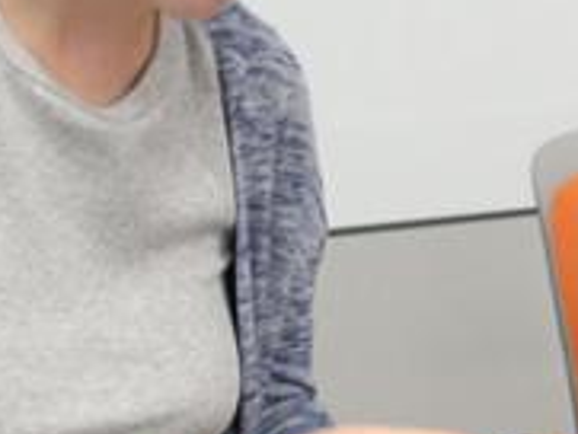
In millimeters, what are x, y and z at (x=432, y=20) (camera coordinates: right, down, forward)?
(223, -304, 2041)

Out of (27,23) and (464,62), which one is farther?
(464,62)

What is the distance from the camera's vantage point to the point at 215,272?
3.37 feet

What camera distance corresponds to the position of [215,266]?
3.37 ft

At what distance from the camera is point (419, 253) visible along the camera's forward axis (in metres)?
2.09

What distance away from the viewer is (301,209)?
3.57ft

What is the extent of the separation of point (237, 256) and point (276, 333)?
0.08 meters

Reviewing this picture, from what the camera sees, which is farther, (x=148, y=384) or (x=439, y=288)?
(x=439, y=288)

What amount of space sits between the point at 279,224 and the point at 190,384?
0.17 metres

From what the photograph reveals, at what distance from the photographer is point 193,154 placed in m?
1.02

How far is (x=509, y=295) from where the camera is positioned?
2161 mm

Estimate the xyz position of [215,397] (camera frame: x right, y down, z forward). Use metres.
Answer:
(-0.05, 0.13, 0.98)

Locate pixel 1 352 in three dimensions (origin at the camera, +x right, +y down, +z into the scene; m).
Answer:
(-0.18, 0.09, 0.89)

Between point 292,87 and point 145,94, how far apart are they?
0.15 metres

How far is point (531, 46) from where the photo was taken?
212 cm

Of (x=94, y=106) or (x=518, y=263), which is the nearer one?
(x=94, y=106)

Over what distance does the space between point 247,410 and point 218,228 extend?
0.47ft

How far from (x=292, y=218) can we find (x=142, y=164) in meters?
0.16

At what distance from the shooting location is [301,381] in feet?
3.56

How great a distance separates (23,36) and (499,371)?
4.63 ft

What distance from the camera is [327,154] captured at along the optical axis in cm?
201
